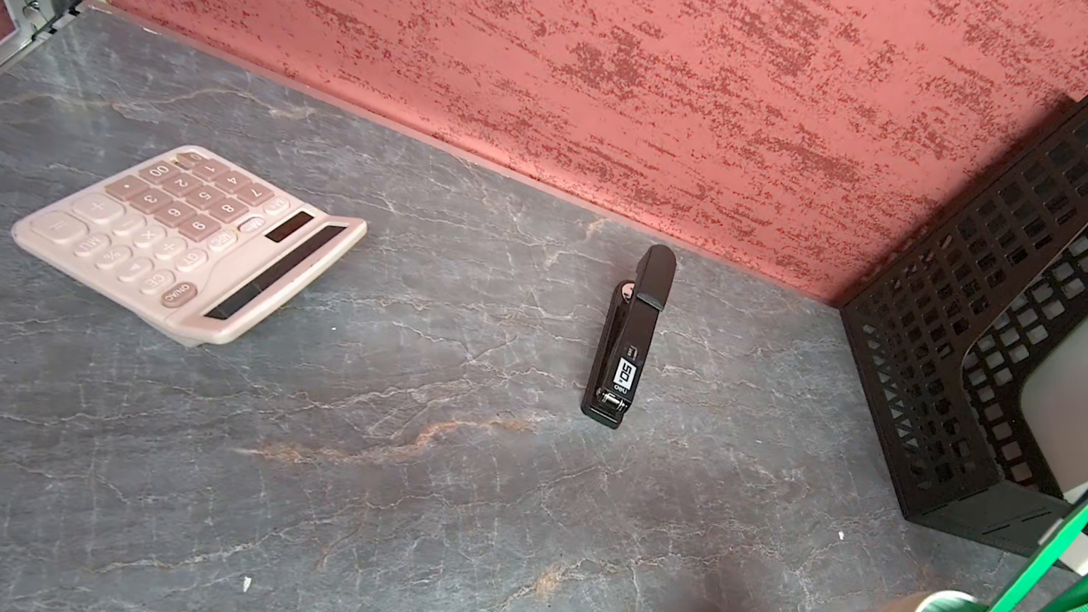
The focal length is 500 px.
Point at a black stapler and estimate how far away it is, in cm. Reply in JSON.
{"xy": [637, 299], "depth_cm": 39.6}
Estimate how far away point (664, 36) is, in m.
0.420
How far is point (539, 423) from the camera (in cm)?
35.9
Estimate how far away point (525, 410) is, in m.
0.358
